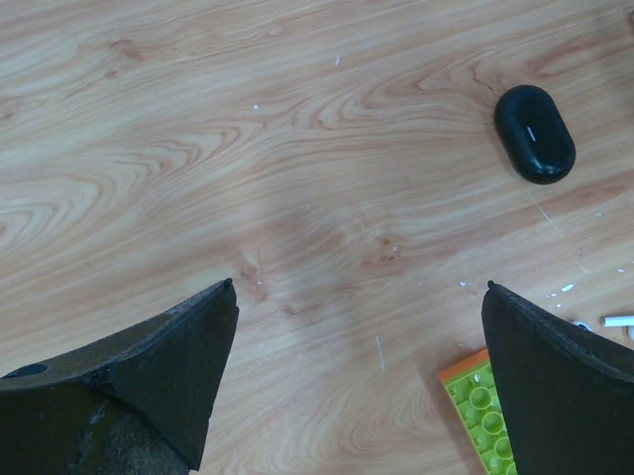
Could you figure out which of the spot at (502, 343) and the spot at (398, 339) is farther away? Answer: The spot at (398, 339).
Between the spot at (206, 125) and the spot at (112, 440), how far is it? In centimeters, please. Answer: 25.3 cm.
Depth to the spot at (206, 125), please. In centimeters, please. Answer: 30.2 cm.
